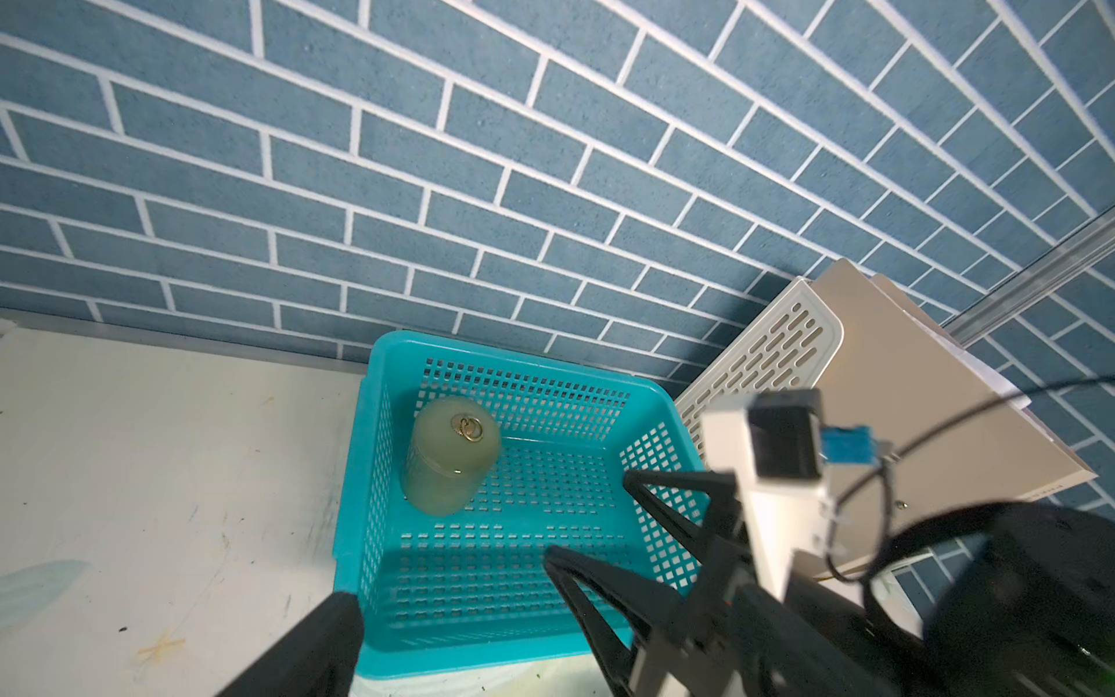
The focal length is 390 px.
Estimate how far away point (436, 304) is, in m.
0.447
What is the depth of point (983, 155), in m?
0.411
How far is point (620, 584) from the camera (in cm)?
18.6
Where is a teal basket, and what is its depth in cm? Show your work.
Position in the image: (462, 603)
Opposite edges: (498, 663), (548, 359)
Span in the image = √((548 - 498)² + (663 - 359)²) = 308 px
Physical span ≈ 26.5 cm
Depth = focal length × physical span / span in the image = 390 × 26.5 / 308 = 33.6 cm
